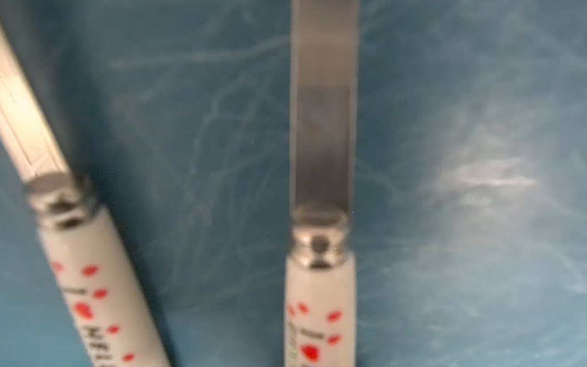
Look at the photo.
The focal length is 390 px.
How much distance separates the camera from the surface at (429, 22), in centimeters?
4.7 cm
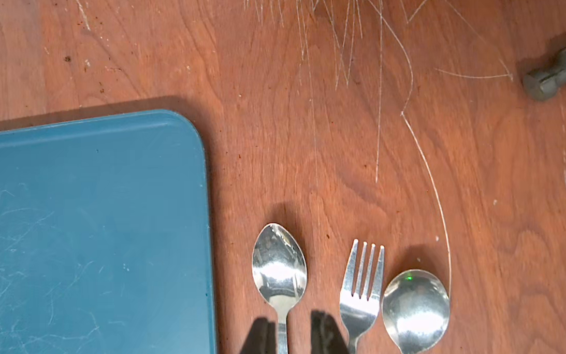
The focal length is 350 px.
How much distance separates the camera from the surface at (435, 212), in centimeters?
20.6 cm
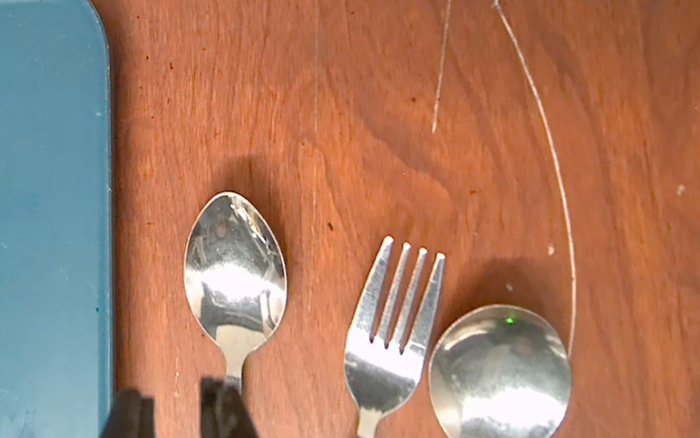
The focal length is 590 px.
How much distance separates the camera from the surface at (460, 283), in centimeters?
20.8 cm
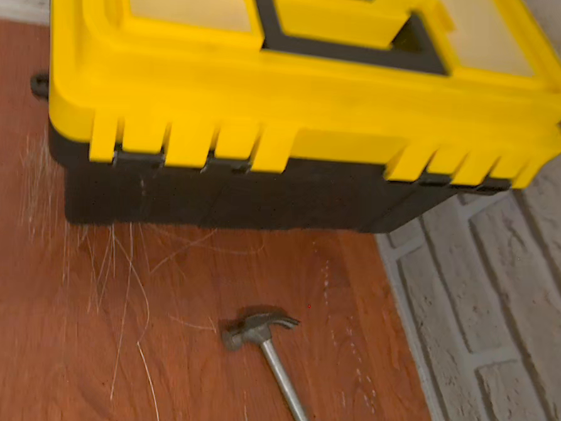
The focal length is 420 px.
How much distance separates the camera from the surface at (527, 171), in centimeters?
37.2 cm
